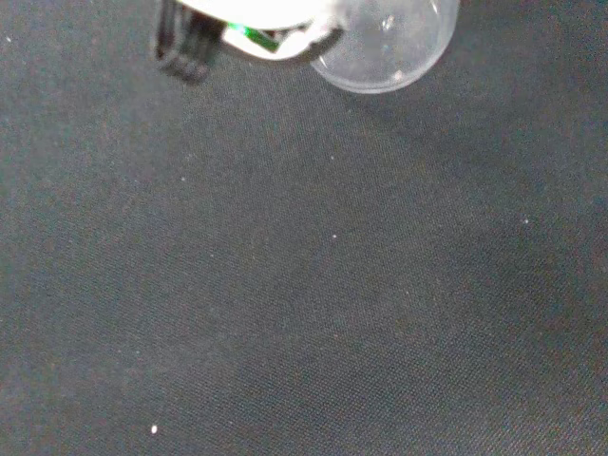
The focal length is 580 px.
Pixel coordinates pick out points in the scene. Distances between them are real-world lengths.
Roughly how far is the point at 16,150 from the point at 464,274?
0.149 metres

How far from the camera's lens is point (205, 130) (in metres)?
0.186

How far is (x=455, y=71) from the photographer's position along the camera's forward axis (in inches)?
7.06

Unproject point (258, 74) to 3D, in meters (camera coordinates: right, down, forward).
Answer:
(-0.016, -0.050, 0.190)

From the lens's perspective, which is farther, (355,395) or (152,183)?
(152,183)

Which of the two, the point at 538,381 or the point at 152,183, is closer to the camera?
the point at 538,381

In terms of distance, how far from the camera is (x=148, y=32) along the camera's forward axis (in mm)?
201

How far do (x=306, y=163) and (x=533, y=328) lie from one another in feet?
0.260

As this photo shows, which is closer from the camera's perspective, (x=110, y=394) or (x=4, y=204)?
(x=110, y=394)

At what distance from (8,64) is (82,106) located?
0.118 ft

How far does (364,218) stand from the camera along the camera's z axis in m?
0.170

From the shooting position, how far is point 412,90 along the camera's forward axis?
0.589ft

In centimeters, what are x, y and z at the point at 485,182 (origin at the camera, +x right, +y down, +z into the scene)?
(5.1, -1.3, 16.7)

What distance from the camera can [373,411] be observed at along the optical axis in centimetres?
15.4

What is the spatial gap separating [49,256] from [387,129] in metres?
0.111

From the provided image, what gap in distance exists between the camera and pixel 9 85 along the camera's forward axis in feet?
0.667

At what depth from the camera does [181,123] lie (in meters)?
0.188
